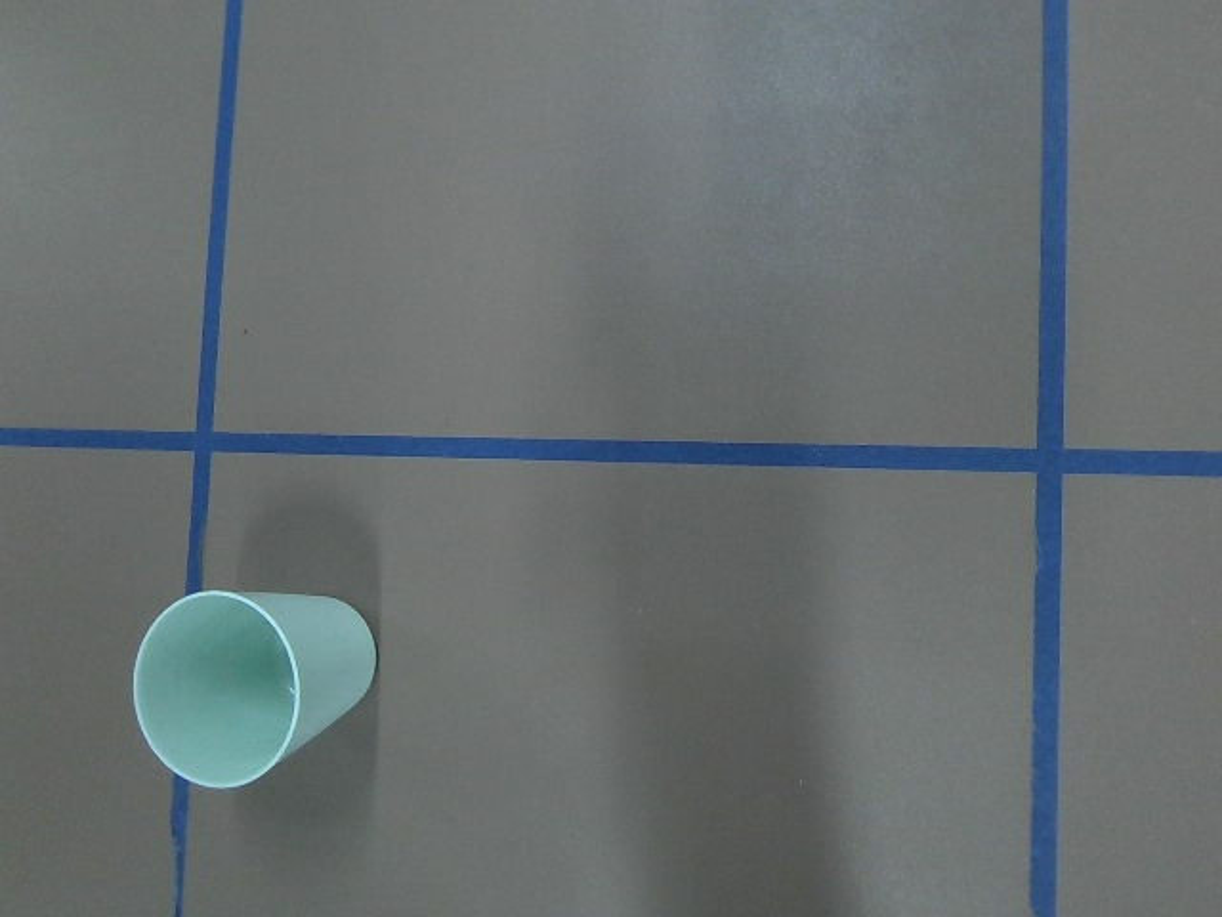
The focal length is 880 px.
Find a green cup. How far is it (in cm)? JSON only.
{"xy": [243, 673], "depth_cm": 41.9}
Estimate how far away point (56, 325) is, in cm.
48.1
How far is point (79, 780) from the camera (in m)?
0.46
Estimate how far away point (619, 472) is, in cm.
40.9
